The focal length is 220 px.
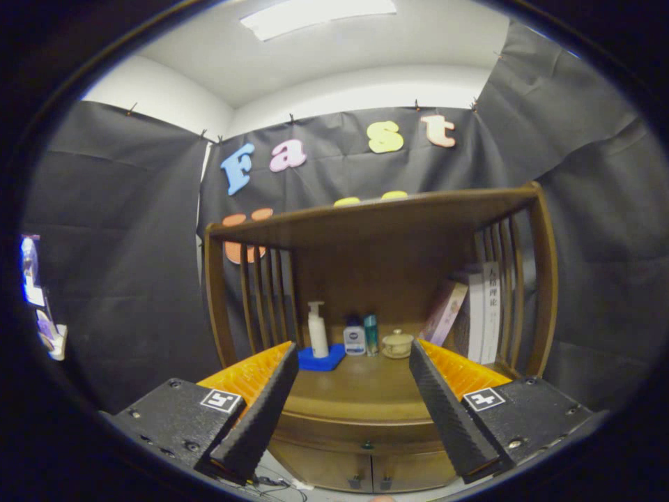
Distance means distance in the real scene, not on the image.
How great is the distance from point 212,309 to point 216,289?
43 millimetres

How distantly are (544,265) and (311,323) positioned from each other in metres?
0.56

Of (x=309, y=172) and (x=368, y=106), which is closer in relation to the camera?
(x=309, y=172)

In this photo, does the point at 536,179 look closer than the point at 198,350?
Yes

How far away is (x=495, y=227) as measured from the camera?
1.318 ft

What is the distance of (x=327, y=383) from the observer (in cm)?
42.0

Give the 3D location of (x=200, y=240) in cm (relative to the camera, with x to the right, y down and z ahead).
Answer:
(-78.7, -7.4, 114.0)

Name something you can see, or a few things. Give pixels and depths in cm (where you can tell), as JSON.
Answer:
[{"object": "small white-and-blue bottle", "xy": [355, 339], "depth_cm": 57.9}, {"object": "drawer", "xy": [364, 437]}, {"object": "white pump bottle", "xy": [318, 328], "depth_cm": 57.8}, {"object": "blue cloth", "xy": [323, 363], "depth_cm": 49.7}, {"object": "saucer", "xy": [404, 355], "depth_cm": 49.9}, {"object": "wooden cabinet", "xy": [383, 265], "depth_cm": 61.0}]

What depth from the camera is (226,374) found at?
9.2 centimetres

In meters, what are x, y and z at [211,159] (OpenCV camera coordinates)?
(-0.887, -0.738, 1.283)

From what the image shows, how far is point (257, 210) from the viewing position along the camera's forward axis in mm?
1122

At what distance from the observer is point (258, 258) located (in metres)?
0.54

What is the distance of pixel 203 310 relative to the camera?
40.13 inches

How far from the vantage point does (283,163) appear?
1145 mm

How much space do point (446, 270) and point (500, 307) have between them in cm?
21.5

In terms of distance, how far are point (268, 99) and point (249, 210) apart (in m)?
1.81

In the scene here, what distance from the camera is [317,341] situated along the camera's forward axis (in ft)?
1.87

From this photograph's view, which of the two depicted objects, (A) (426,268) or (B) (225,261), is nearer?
(A) (426,268)
